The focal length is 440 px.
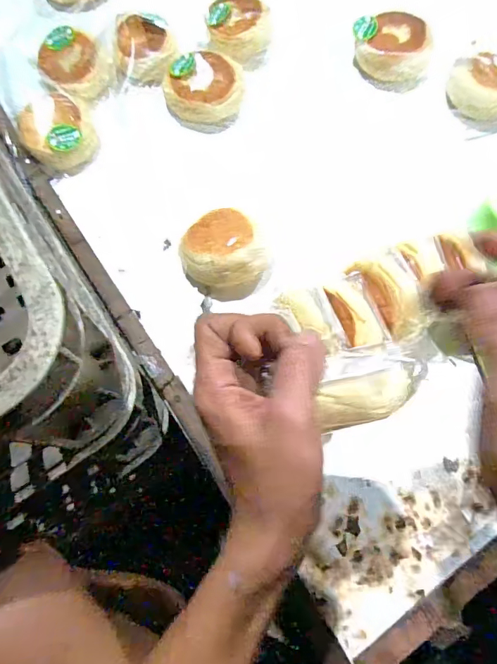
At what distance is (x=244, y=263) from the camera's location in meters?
0.444

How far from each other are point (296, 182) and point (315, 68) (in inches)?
5.97

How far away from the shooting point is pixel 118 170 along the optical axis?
1.787ft

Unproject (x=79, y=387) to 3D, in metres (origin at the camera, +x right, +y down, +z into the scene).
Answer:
(-0.117, 0.038, 0.306)

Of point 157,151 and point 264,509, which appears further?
point 157,151

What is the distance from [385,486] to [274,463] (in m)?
0.245

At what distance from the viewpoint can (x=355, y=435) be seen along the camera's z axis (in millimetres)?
432

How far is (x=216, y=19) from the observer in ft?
1.859

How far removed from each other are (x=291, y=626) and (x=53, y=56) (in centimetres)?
66.8

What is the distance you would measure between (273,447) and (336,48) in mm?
586

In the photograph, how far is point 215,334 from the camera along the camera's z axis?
0.238m

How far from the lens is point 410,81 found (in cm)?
56.2

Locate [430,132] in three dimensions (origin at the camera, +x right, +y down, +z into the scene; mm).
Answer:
(235, -258, 573)

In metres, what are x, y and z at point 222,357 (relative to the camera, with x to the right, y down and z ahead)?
(-0.014, 0.013, 0.236)

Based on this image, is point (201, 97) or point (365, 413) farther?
point (201, 97)

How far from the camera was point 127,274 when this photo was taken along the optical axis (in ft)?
1.612

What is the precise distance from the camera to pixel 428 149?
57.1 centimetres

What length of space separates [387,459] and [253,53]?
0.521 metres

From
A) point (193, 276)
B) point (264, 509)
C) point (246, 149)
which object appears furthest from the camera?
point (246, 149)

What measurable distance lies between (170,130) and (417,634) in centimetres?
60.2

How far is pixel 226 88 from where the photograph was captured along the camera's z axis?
21.41 inches

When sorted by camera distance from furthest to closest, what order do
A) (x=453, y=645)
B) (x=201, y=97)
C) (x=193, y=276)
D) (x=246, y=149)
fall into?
(x=246, y=149) > (x=201, y=97) > (x=193, y=276) > (x=453, y=645)

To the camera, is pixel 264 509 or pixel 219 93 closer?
pixel 264 509
